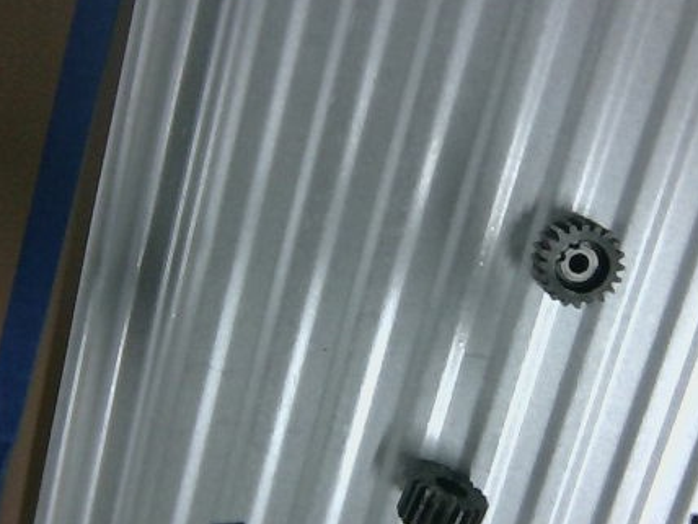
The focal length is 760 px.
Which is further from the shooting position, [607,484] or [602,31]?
[607,484]

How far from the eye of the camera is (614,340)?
19.6 cm

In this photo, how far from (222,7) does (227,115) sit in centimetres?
2.5

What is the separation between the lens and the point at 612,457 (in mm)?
202

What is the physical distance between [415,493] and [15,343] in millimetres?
113

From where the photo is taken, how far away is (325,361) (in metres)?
0.202

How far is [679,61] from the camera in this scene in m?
0.181

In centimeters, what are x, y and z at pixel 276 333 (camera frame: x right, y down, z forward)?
(-1.9, 1.9, 20.1)

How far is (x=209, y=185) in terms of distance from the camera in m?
0.194

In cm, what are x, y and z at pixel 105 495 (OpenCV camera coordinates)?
(-6.6, 6.4, 21.2)

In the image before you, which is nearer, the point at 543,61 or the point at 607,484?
the point at 543,61

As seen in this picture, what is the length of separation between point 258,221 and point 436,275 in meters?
0.048

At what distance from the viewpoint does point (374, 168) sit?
0.627 ft

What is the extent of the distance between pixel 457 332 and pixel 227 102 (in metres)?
0.083

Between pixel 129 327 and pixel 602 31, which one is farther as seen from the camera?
pixel 129 327

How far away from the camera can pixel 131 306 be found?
0.201 m

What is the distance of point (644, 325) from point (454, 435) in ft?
0.192

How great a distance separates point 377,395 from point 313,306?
3.0cm

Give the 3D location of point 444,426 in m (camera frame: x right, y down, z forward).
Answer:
(0.026, 0.045, 0.203)

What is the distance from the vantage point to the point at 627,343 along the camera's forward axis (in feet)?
0.642

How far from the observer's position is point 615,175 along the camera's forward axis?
0.615 feet
